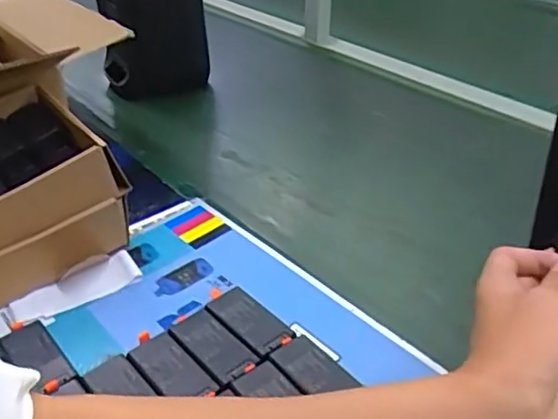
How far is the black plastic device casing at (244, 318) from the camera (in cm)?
59.3
